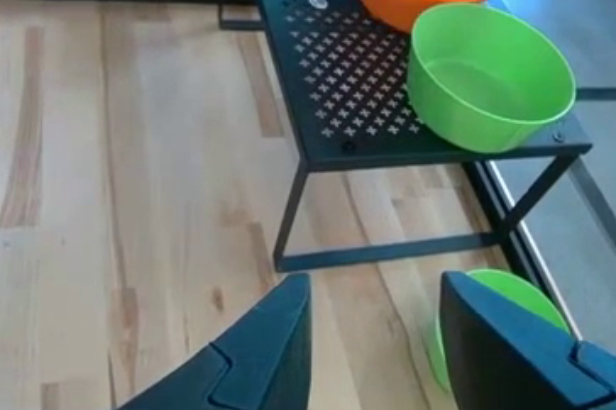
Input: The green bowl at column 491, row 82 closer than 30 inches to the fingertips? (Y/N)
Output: Y
